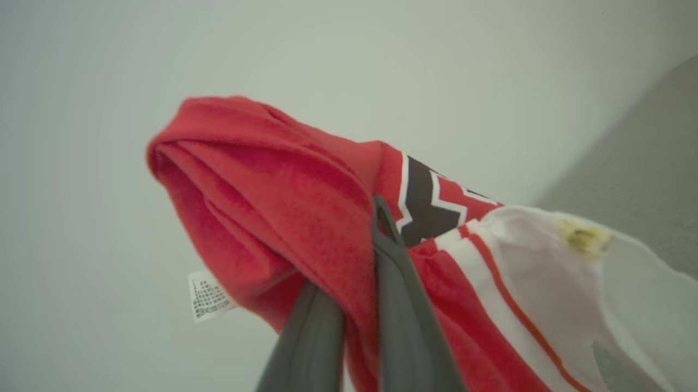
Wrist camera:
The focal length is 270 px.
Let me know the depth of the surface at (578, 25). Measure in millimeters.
around 478 mm
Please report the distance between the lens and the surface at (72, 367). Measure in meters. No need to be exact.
around 0.34 m
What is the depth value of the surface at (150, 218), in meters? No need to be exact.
around 0.34 m
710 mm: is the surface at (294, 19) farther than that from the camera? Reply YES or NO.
NO
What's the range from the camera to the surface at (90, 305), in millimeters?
around 336 mm
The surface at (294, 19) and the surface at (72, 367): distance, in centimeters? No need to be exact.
around 56 cm
